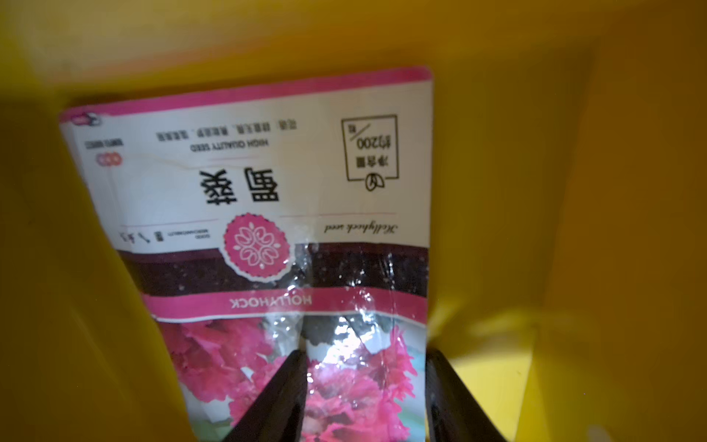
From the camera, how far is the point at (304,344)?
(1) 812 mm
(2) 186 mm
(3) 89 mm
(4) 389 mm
(3) 89 mm

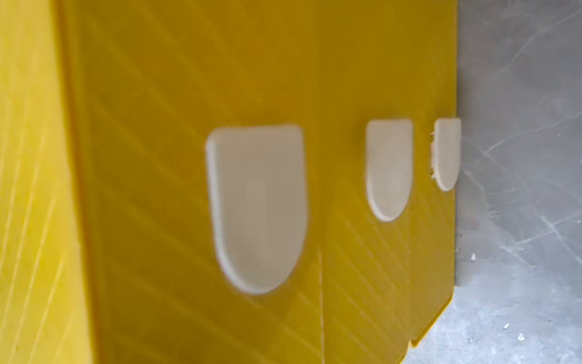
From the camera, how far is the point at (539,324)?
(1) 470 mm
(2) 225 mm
(2) 225 mm

